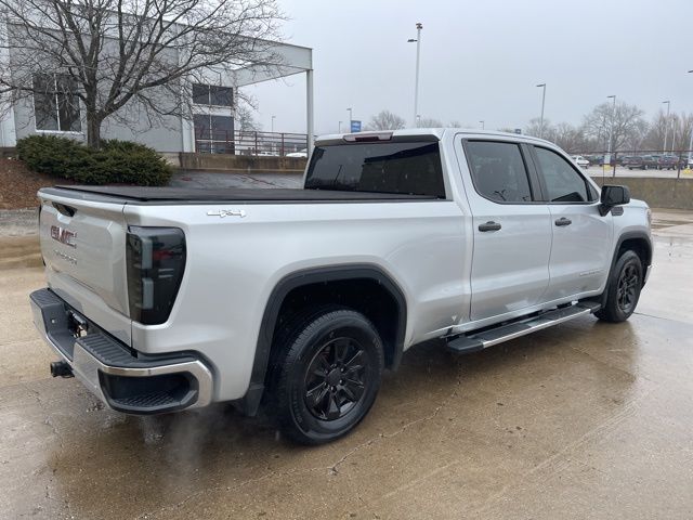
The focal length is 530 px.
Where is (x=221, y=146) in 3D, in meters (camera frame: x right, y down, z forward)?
(-5.98, -5.41, 25.59)

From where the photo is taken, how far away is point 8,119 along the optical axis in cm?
1652

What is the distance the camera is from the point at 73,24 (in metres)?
13.3

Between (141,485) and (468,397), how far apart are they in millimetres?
2275

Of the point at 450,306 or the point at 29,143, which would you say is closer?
the point at 450,306

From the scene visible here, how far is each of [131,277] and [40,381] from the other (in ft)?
7.35

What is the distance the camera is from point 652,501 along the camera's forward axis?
2711 millimetres

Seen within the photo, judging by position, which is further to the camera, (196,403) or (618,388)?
(618,388)

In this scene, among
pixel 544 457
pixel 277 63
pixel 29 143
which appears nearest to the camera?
pixel 544 457

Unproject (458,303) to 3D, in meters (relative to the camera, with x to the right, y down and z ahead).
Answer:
(0.78, 0.31, 3.74)

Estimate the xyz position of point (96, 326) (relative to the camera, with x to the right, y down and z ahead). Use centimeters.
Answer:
(-134, 36, 286)

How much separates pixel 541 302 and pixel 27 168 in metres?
14.0

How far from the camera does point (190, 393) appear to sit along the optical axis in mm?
2510

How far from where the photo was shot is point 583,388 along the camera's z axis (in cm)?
409

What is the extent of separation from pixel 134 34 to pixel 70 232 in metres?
13.9

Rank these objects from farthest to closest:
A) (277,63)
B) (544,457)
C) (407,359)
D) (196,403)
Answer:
(277,63)
(407,359)
(544,457)
(196,403)

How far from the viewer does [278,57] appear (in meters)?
17.7

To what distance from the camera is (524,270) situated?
13.8 ft

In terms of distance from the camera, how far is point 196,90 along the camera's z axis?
16.5 metres

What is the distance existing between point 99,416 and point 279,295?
1.71 metres

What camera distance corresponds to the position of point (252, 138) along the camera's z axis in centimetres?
2609

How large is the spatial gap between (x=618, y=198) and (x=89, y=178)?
42.5 feet

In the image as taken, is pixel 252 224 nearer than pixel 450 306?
Yes
